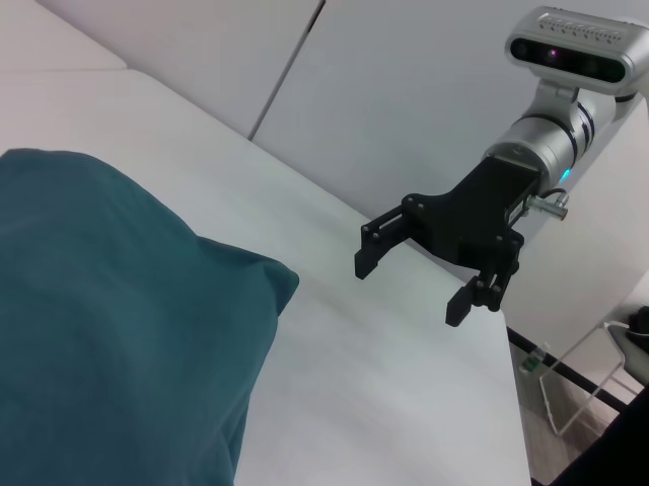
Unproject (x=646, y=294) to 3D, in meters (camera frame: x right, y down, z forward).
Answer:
(0.977, 0.142, 1.856)

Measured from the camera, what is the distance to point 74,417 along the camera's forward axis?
0.29 metres

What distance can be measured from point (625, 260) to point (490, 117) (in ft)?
4.28

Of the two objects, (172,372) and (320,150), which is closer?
(172,372)

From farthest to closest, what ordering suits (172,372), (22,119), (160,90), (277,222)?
(160,90)
(277,222)
(22,119)
(172,372)

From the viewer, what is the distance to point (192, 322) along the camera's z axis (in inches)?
15.87

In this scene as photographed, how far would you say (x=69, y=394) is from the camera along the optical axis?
0.988 feet

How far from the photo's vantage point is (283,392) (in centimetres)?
40.1

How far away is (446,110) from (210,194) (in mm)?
324

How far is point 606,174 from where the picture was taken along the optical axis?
5.807 feet

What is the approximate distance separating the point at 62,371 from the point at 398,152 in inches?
21.98

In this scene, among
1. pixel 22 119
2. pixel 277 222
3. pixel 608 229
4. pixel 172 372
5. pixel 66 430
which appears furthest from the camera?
pixel 608 229

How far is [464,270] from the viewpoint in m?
0.81

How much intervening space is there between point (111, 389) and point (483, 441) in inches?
11.72

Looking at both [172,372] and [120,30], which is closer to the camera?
[172,372]

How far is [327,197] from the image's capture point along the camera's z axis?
793 mm

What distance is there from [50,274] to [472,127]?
544 mm

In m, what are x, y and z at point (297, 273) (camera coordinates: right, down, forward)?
(-0.018, 0.025, 0.559)

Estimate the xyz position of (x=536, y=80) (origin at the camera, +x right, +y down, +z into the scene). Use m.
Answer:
(0.253, -0.192, 0.720)

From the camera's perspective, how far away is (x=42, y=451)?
0.27m

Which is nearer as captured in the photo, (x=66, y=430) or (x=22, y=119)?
(x=66, y=430)

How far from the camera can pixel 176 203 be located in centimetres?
55.2

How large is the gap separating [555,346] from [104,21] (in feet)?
5.40
